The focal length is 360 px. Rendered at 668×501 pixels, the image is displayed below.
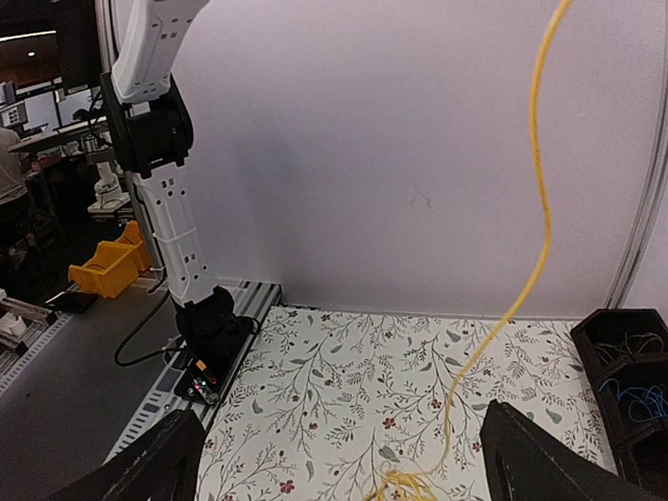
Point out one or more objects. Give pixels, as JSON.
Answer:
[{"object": "yellow cable", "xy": [545, 214]}]

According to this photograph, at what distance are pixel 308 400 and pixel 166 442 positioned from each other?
1.488 ft

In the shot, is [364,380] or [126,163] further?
[364,380]

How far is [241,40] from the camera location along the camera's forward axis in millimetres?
519

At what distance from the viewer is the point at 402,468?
38.6cm

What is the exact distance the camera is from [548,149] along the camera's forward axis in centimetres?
50.3

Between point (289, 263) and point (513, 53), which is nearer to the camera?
point (513, 53)

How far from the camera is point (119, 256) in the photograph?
0.782 metres

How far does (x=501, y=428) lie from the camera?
0.083 m

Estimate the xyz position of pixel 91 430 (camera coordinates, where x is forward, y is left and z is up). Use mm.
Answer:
(416, 383, -286)

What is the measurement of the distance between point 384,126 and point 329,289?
0.351 meters

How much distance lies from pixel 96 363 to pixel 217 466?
1.109ft

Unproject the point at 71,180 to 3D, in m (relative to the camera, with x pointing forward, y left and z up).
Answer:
(2.812, 2.611, 0.674)

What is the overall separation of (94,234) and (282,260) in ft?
9.301

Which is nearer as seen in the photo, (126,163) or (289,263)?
(126,163)

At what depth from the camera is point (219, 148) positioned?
2.071 feet

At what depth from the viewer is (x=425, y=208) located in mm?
606

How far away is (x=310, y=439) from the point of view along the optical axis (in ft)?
1.416
